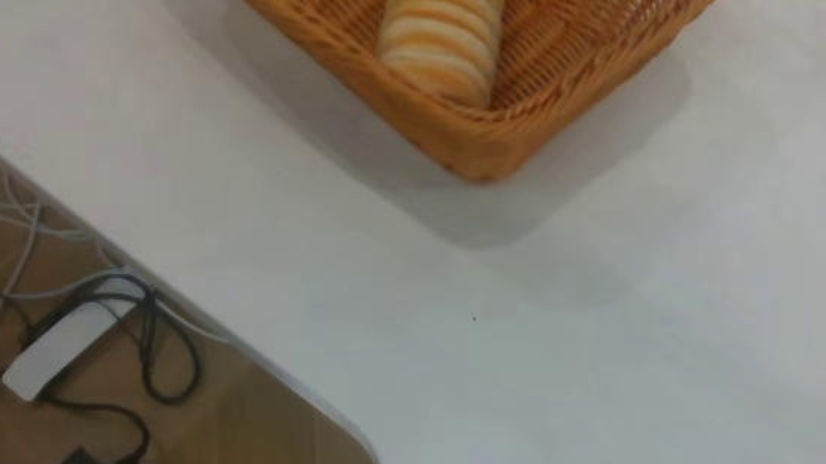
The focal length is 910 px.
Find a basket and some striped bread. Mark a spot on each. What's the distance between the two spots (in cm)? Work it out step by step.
Basket: at (573, 41), depth: about 54.6 cm
Striped bread: at (440, 36), depth: about 46.7 cm
Offset in the image plane: about 8.1 cm
Depth offset = 54.6 - 46.7 = 7.9 cm
Total distance = sqrt(offset in the image plane^2 + depth offset^2) = sqrt(8.1^2 + 7.9^2) = 11.3 cm
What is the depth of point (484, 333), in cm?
46.7
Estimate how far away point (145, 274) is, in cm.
47.6
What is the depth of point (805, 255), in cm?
50.0
